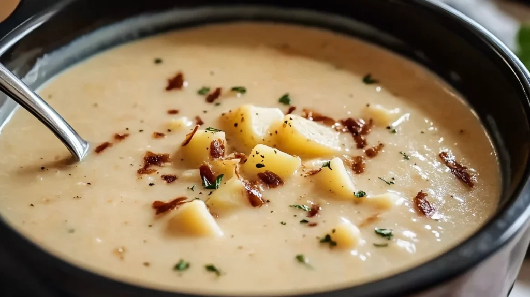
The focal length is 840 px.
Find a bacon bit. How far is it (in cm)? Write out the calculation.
Position in the image: (457, 168)
Endpoints: (441, 152), (473, 185)
Span in pixels = √((473 - 441)² + (185 - 152)²) = 46 px
Physical span ≈ 1.6 cm
Depth = focal length × physical span / span in pixels = 840 × 1.6 / 46 = 29.2 cm
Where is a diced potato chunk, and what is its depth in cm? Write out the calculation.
Position in the image: (306, 137)
Endpoints: (274, 130), (340, 146)
Span in pixels = √((340 - 274)² + (146 - 130)²) = 68 px
Physical span ≈ 2.4 cm
Depth = focal length × physical span / span in pixels = 840 × 2.4 / 68 = 29.6 cm
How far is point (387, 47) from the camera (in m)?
0.363
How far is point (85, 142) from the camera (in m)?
0.298
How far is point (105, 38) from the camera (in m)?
0.356
